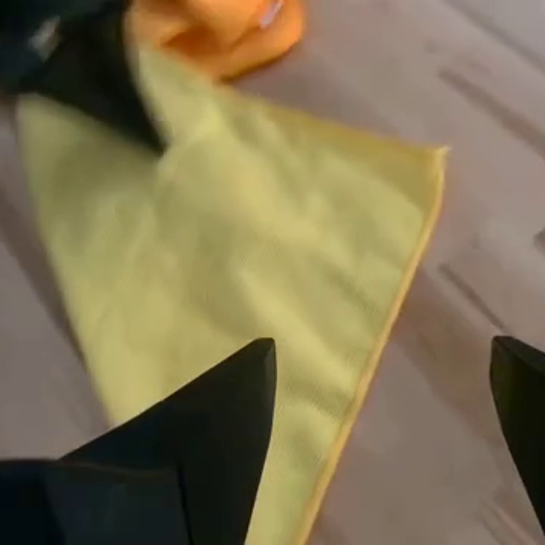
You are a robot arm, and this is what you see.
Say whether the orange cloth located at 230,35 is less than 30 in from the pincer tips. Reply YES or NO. YES
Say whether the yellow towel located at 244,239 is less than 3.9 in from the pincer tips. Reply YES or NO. NO
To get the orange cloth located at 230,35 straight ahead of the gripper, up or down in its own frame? up
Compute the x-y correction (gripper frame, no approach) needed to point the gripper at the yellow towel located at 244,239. 2.5 in left; 0.9 in down
